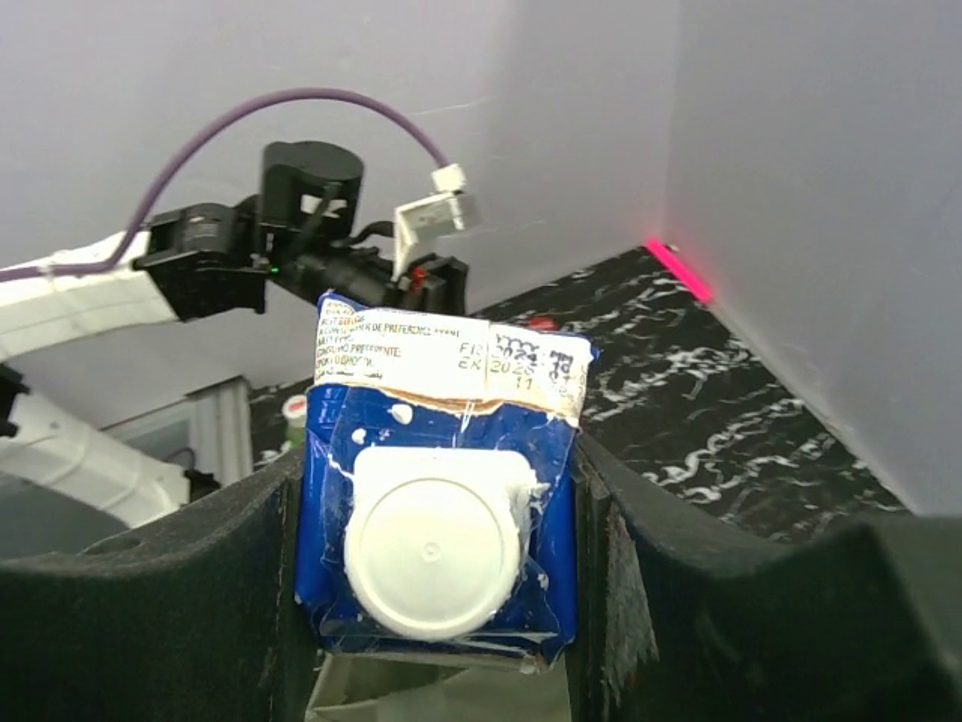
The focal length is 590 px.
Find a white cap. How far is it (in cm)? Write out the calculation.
Position in the image: (436, 527)
Edges: (423, 640), (448, 451)
Span in pixels = sqrt((448 - 423)^2 + (640 - 451)^2) = 191 px
Physical span ≈ 3.1 cm
Distance = focal length * physical span / span in pixels = 590 * 3.1 / 191 = 9.6 cm
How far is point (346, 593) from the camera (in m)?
0.106
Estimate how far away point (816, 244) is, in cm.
67.9
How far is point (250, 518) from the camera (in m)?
0.085
